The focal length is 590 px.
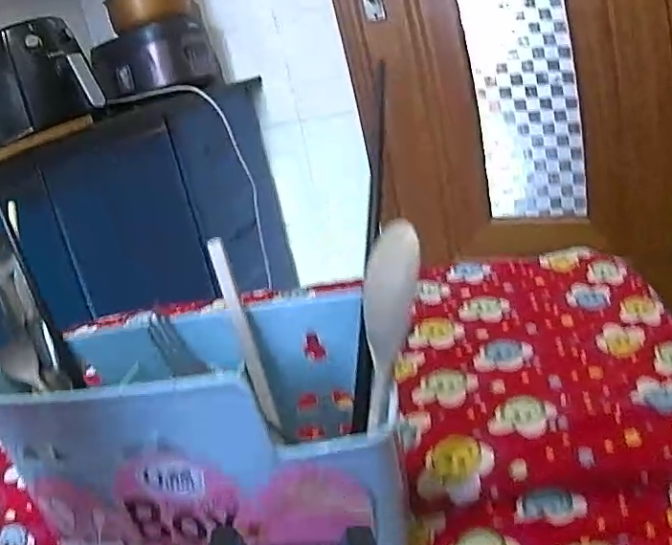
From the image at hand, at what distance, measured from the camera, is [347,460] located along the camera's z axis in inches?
8.53

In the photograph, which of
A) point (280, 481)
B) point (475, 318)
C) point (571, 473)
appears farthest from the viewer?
point (475, 318)

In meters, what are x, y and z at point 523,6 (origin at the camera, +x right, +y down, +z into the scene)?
(0.442, -0.648, 1.247)

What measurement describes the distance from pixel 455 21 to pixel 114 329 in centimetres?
127.7

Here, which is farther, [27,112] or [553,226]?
[553,226]

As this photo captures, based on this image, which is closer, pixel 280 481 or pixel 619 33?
pixel 280 481

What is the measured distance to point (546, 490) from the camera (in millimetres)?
271

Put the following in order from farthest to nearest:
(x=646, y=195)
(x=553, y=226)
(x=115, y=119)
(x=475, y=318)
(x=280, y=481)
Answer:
1. (x=553, y=226)
2. (x=646, y=195)
3. (x=115, y=119)
4. (x=475, y=318)
5. (x=280, y=481)

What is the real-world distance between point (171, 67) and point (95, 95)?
0.272 m

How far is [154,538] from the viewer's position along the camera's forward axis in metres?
0.240

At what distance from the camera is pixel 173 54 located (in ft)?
4.494

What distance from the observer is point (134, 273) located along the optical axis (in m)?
1.128

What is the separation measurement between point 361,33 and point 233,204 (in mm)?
543

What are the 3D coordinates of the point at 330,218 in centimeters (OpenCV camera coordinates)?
(-1.4, -15.4, 166.8)

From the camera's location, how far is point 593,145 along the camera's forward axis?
51.69 inches

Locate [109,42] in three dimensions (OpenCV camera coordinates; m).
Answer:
(-0.557, -0.620, 1.360)

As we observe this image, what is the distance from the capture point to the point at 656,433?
276 millimetres

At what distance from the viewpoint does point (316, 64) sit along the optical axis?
1.497 metres

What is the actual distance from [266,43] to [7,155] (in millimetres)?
880

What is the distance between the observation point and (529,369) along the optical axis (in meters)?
0.357

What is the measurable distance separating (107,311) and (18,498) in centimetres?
75.9

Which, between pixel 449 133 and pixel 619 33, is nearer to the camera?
pixel 619 33

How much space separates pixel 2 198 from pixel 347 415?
0.795 meters
